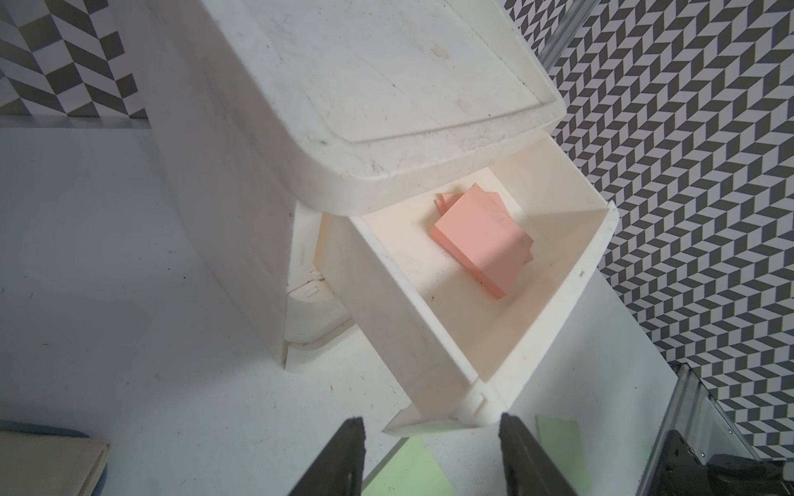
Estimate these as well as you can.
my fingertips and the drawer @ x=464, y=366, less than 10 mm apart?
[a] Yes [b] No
b
